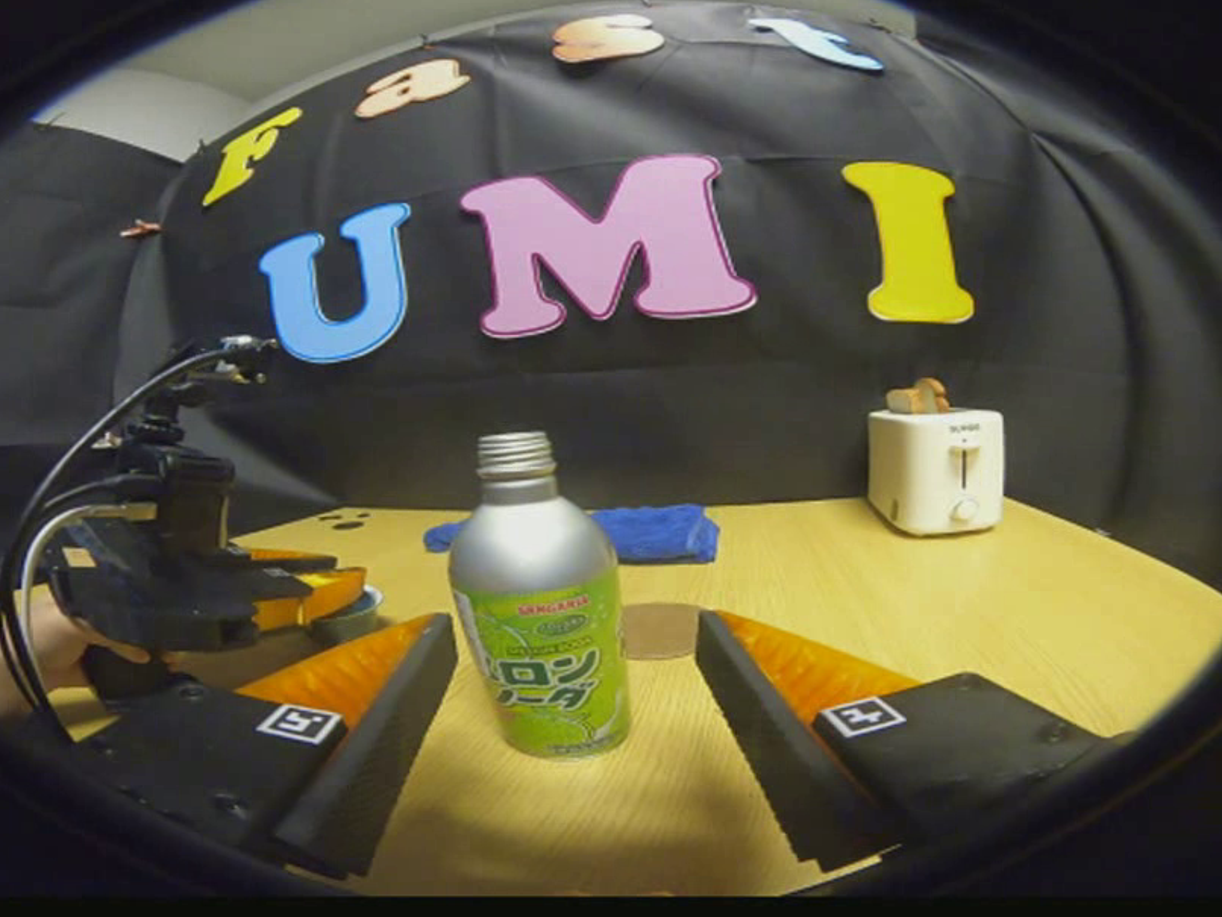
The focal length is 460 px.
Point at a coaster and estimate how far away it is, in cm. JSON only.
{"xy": [658, 625], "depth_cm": 33.2}
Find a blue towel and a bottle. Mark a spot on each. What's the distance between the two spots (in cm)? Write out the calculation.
Blue towel: pixel (664, 534), depth ~ 51.3 cm
Bottle: pixel (529, 564), depth ~ 15.7 cm
Difference across the image ~ 13.1 cm
Depth difference = 51.3 - 15.7 = 35.6 cm
Straight-line distance = sqrt(difference across the image**2 + depth difference**2) = sqrt(13.1**2 + 35.6**2) = 37.9 cm
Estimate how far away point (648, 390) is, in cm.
60.9
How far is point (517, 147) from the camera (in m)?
0.480
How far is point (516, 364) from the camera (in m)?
0.627
